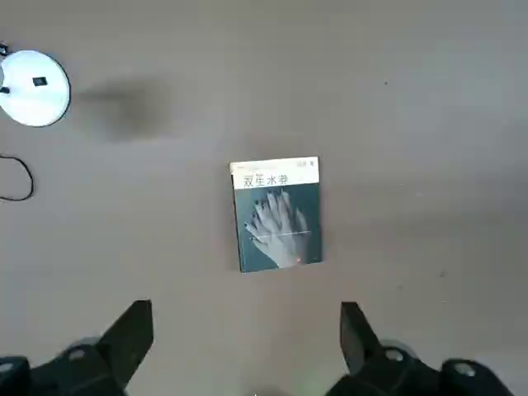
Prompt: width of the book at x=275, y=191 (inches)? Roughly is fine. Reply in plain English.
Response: 6 in or so.

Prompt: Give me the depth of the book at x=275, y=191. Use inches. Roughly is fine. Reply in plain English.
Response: 24 in, roughly.

